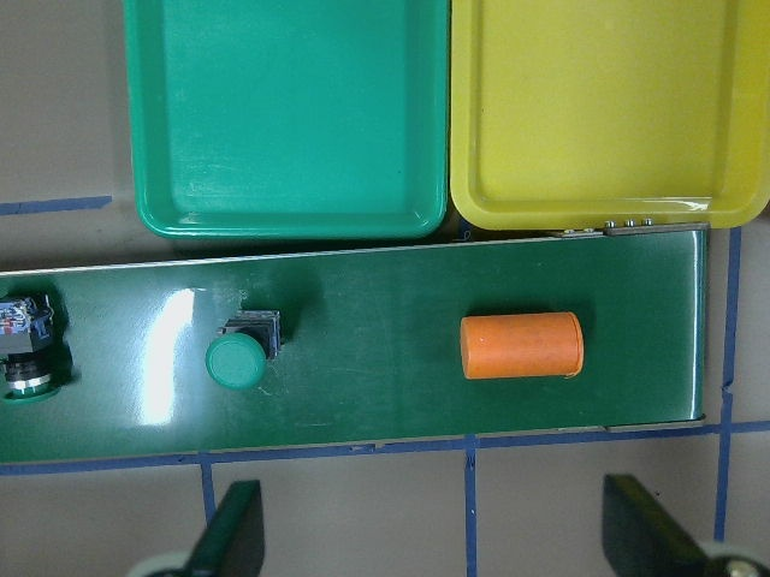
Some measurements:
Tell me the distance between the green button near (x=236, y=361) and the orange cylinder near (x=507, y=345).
about 18.7 cm
